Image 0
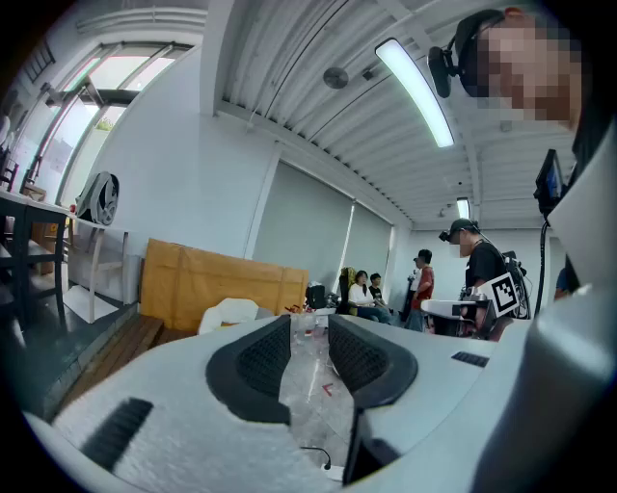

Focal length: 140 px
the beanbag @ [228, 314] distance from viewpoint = 133cm.
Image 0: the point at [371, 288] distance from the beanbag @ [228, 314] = 255cm.
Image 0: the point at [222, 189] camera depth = 153cm.
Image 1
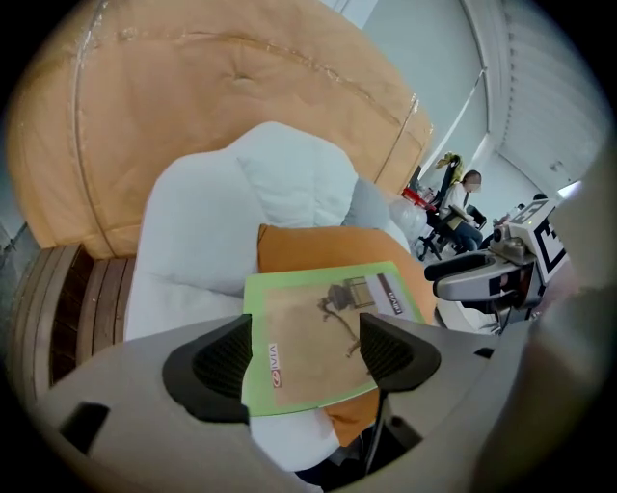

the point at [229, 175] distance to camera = 22cm.
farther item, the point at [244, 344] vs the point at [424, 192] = The point at [424, 192].
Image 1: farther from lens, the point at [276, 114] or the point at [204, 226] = The point at [276, 114].
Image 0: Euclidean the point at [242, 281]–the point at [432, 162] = 315cm.
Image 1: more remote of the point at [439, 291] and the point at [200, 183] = The point at [200, 183].
